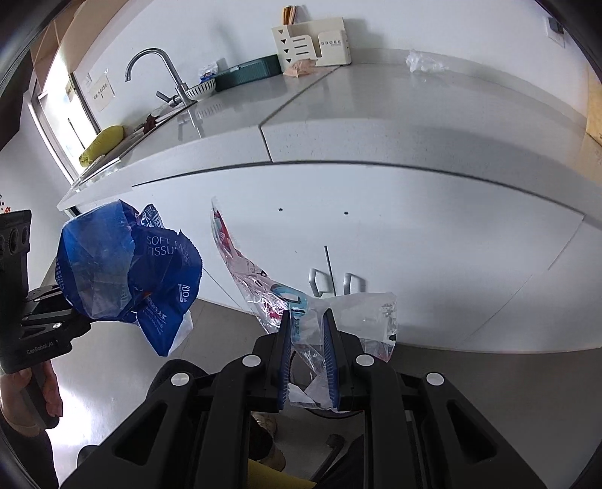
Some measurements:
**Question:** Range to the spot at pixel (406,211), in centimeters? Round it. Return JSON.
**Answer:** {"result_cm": 26}

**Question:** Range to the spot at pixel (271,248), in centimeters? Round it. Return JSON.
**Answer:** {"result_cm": 44}

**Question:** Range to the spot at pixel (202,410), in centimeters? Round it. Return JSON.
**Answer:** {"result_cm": 6}

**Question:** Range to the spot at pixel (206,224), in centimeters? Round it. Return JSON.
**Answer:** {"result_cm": 43}

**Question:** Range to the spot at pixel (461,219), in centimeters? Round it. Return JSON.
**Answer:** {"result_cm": 23}

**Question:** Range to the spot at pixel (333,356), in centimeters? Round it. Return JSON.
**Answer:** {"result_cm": 9}

